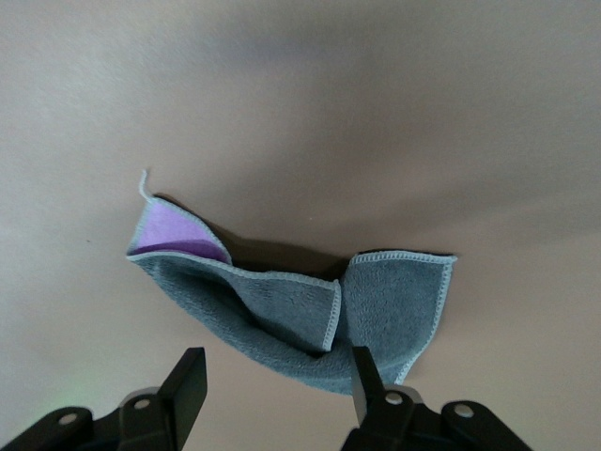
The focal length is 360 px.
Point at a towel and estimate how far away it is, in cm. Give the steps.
Position in the image: (297, 323)
Endpoints: (146, 272), (434, 332)
Apparent size = √((434 - 146)² + (332 - 272)²) = 294 px
Actual size ≈ 21.7 cm
Distance = focal length · actual size / apparent size = 360 · 21.7 / 294 = 26.6 cm
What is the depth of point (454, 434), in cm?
9.7
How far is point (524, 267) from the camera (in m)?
0.21
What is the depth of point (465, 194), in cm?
19.6
